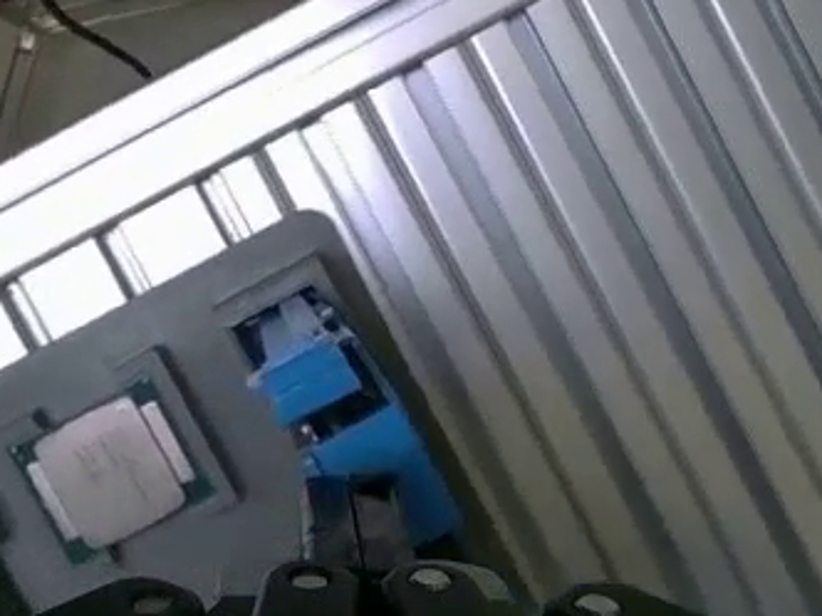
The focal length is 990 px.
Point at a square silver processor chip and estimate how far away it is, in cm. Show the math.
Position in the image: (112, 468)
Edge pixels: (48, 503), (175, 440)
Size in pixels = √((175 - 48)² + (503 - 440)²) = 142 px
Actual size ≈ 4.7 cm
Distance = focal length × actual size / size in pixels = 990 × 4.7 / 142 = 32.8 cm
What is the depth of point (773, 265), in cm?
33.6
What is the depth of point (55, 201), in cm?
33.8
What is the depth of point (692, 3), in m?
0.34
